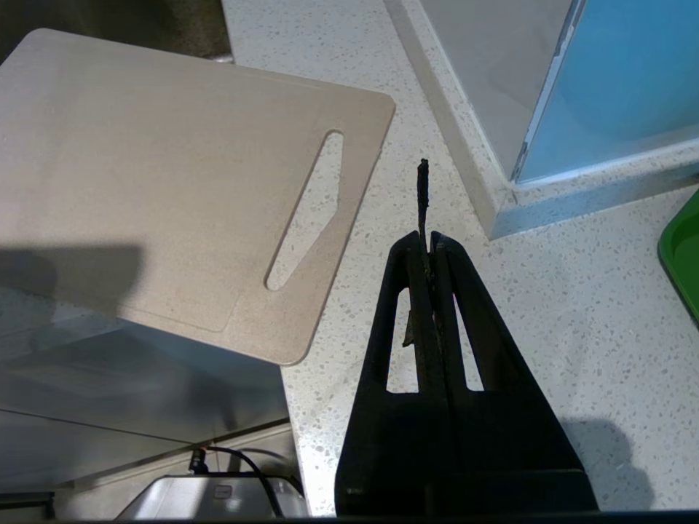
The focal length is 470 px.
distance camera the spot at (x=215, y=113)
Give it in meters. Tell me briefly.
In this image, the depth of the spot at (x=215, y=113) is roughly 0.416 m.
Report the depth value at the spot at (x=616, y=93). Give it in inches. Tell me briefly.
The depth of the spot at (x=616, y=93) is 9.8 in.
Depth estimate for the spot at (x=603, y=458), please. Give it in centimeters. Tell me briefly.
Relative to the camera, the spot at (x=603, y=458) sits at a depth of 27.1 cm.
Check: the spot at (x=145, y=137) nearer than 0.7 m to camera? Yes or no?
yes
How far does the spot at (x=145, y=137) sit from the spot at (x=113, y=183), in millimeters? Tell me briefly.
From the spot at (x=113, y=183) to the spot at (x=145, y=137) it is 48 mm.
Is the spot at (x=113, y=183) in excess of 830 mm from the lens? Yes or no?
no
